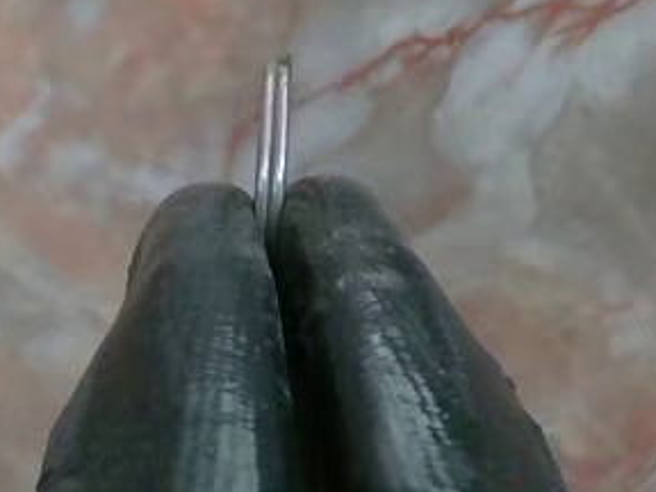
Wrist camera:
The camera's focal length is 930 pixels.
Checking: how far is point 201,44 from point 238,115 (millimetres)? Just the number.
28
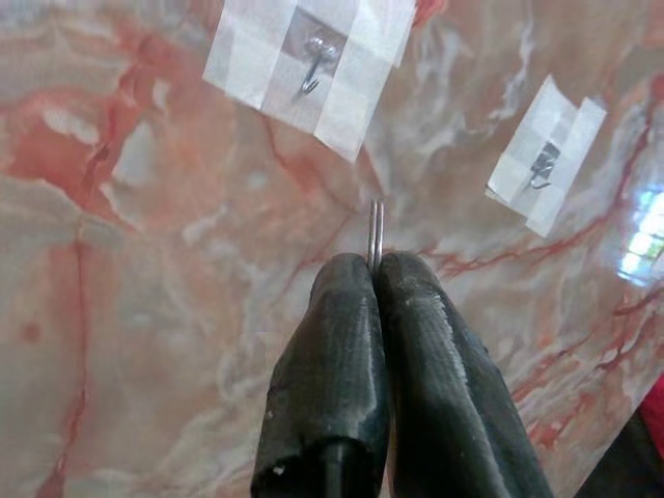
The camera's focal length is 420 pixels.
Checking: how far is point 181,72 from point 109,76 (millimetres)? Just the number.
33
